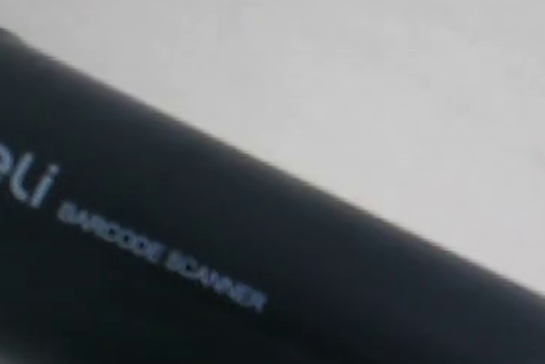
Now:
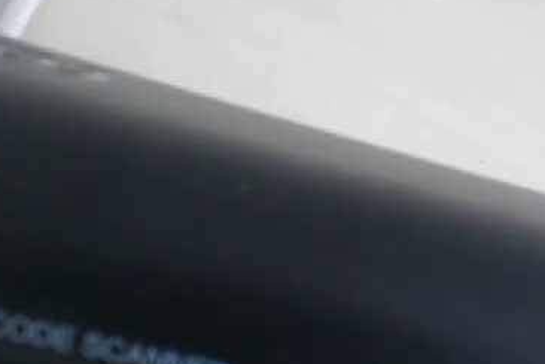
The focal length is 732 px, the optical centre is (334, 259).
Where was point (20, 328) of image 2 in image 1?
moved
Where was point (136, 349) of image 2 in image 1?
moved
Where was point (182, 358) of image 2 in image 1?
moved
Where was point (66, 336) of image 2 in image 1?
moved
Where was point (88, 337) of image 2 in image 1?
moved
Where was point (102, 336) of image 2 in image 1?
moved
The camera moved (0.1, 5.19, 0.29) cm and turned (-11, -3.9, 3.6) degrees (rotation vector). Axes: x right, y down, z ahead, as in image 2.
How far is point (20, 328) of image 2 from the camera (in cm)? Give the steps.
In image 1: it moved, so can't triangulate
Depth ≈ 5.8 cm
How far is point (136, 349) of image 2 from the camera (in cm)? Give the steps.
In image 1: it moved, so can't triangulate
Depth ≈ 5.9 cm
